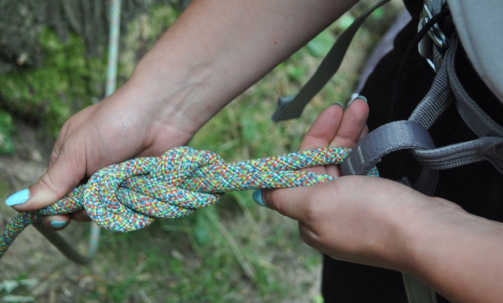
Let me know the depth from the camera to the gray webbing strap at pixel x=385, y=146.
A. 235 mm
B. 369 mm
B
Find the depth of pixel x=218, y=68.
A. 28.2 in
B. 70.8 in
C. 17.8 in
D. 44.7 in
C
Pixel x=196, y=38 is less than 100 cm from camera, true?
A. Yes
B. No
A
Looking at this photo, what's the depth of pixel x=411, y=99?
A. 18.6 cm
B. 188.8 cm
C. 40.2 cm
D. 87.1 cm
C
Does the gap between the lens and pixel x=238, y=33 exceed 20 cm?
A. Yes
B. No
A
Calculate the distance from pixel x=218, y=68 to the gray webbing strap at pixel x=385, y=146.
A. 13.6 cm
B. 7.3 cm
A
